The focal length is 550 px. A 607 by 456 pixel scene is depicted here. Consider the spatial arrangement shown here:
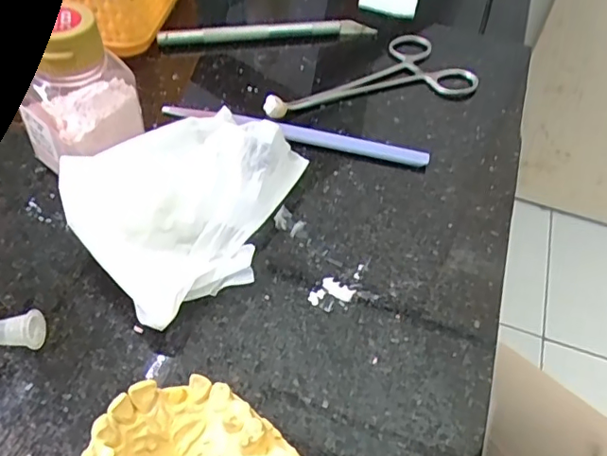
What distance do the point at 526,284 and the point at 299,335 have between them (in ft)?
4.556

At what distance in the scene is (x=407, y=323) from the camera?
21.7 centimetres

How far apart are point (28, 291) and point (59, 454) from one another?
6.7 centimetres

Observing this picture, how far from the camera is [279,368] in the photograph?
0.200 metres

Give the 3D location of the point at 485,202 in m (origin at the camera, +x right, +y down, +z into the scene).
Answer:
(0.088, -0.012, 0.265)

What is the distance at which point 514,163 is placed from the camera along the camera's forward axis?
0.287 meters

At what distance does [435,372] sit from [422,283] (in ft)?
0.133

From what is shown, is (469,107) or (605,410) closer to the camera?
(469,107)

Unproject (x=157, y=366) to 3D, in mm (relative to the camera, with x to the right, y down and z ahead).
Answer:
(-53, 50, 197)

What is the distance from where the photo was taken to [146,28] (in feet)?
1.042

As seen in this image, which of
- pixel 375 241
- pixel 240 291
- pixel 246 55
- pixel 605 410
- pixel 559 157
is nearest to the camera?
pixel 240 291

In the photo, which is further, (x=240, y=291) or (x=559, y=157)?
(x=559, y=157)

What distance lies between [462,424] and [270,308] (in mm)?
82

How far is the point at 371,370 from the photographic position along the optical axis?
202 millimetres

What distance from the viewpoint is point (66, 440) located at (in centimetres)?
17.7

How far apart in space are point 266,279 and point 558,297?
141.3 cm

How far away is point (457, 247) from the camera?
244 millimetres

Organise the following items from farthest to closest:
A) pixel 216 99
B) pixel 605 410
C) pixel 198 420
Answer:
pixel 605 410, pixel 216 99, pixel 198 420

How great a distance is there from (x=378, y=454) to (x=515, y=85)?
0.800ft

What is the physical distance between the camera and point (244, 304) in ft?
0.711

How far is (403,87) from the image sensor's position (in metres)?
0.322

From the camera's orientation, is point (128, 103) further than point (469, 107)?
No

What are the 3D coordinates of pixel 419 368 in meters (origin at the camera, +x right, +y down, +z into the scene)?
(0.043, 0.052, 0.204)
